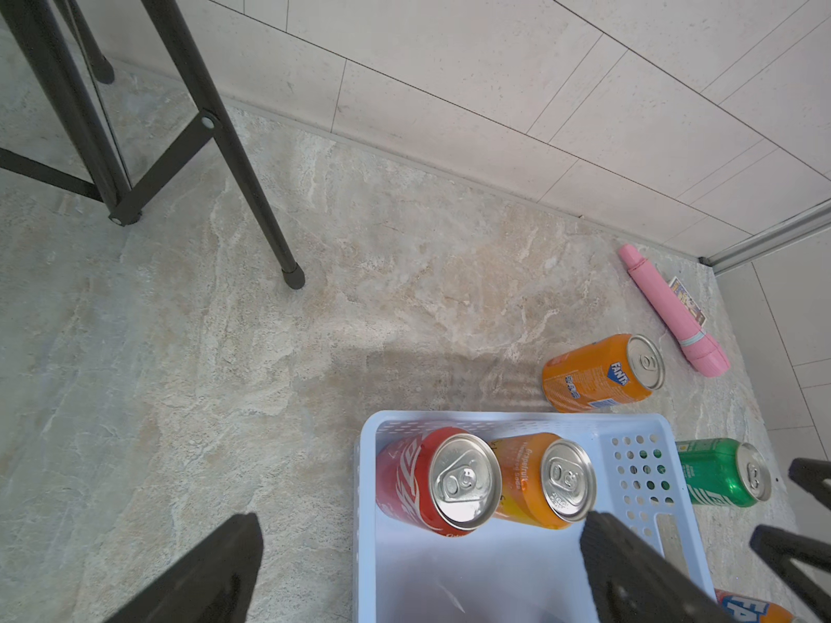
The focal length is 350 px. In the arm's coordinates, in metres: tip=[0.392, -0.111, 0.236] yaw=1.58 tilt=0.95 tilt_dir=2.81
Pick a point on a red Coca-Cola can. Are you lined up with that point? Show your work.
Red Coca-Cola can: at (436, 470)
Where the gripper would land, going straight down: (307, 501)
Gap right in the picture ~ 0.059 m
Gap up in the picture ~ 0.017 m
Picture right, in the arm's axes = (cos(yaw), sin(yaw)) = (cos(1.58), sin(1.58)) = (-0.009, 1.000)
Picture up, in the arm's axes = (-sin(yaw), cos(yaw)) = (-1.000, -0.009)
Move = gap right * picture right + gap up * picture up = 0.059 * (-0.009, 1.000) + 0.017 * (-1.000, -0.009) = (-0.018, 0.059) m
Goal = tip + move = (0.392, -0.111) + (-0.018, 0.059) = (0.374, -0.052) m
Length of the move = sqrt((-0.018)**2 + 0.059**2) = 0.062 m
Lined up (within 0.02 m)? 0.062 >= 0.02, so no
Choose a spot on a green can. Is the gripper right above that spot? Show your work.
Green can: at (726, 472)
Where the gripper would land, going straight down: (307, 501)
Gap right in the picture ~ 0.381 m
Gap up in the picture ~ 0.018 m
Picture right, in the arm's axes = (cos(yaw), sin(yaw)) = (cos(1.58), sin(1.58)) = (-0.009, 1.000)
Picture up, in the arm's axes = (-sin(yaw), cos(yaw)) = (-1.000, -0.009)
Move = gap right * picture right + gap up * picture up = 0.381 * (-0.009, 1.000) + 0.018 * (-1.000, -0.009) = (-0.021, 0.381) m
Goal = tip + move = (0.392, -0.111) + (-0.021, 0.381) = (0.371, 0.270) m
Length of the move = sqrt((-0.021)**2 + 0.381**2) = 0.382 m
Lined up (within 0.02 m)? 0.382 >= 0.02, so no
